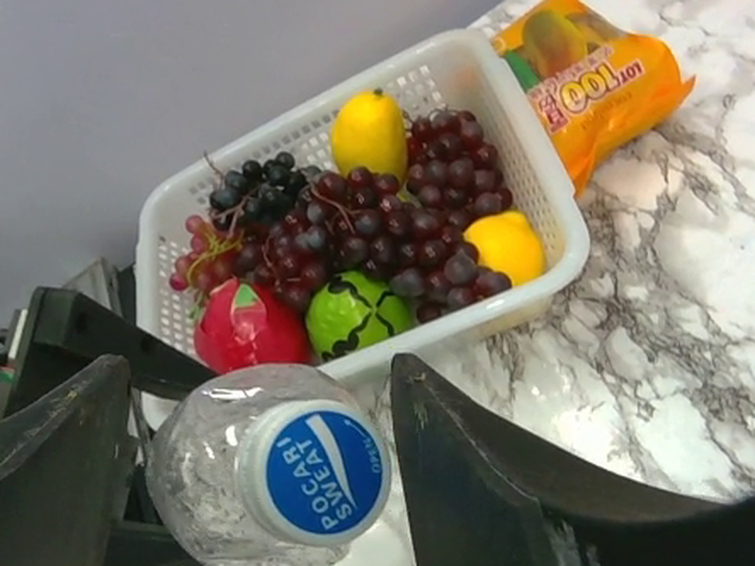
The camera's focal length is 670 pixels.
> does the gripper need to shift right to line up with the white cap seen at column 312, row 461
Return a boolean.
True
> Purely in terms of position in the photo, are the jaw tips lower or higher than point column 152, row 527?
Higher.
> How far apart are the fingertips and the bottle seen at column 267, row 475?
Roughly 2.5 centimeters.
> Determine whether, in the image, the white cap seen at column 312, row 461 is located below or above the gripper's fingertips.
Below.
